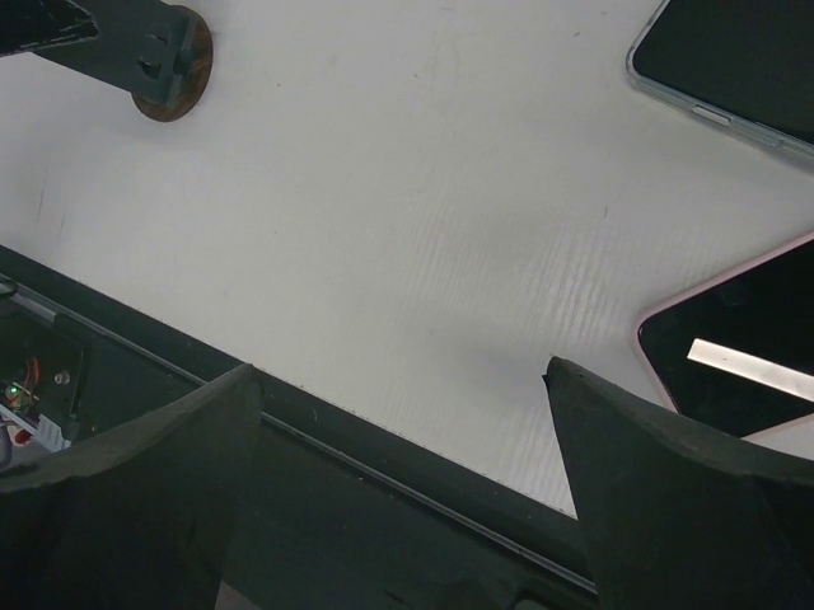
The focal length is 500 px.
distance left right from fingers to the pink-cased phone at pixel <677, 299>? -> 13.4 cm to the right
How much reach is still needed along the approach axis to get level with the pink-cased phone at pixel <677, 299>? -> Approx. 7.8 cm
